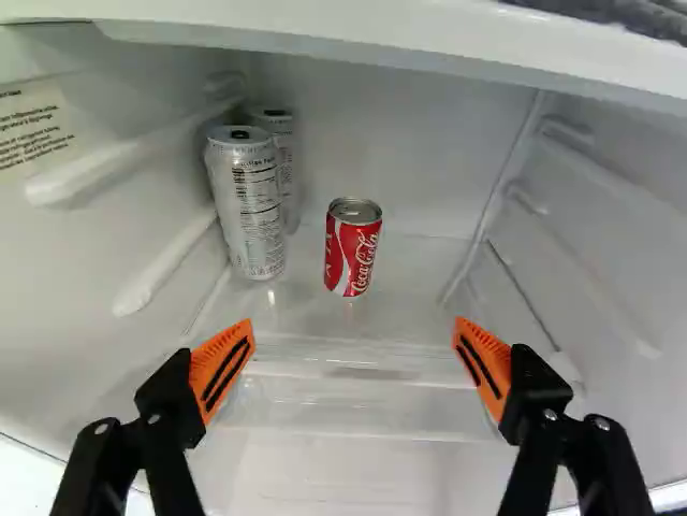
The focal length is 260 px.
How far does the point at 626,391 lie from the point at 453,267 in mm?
298

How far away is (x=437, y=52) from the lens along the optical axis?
94 millimetres

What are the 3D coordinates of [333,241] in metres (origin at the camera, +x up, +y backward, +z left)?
(0.028, -0.258, 0.021)

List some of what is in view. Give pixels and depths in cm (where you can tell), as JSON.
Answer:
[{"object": "small red can", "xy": [353, 247], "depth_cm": 25.5}, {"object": "glass shelf", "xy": [419, 269]}]

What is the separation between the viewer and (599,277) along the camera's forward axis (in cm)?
24.0

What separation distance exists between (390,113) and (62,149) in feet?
1.040

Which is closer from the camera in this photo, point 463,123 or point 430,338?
point 463,123

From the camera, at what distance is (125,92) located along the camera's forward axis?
0.153 meters

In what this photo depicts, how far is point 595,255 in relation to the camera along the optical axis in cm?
24.7

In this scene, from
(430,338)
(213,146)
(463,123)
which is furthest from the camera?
(430,338)

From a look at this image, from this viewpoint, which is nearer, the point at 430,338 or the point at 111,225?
the point at 111,225

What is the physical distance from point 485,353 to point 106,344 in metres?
0.235

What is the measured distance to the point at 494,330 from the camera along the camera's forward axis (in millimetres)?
389

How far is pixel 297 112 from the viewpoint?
332mm

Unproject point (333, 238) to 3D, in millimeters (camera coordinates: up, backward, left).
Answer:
(31, -256, 21)

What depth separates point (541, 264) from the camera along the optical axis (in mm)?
313

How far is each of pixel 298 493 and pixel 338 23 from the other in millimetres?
536

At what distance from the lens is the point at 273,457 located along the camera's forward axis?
40.8 centimetres
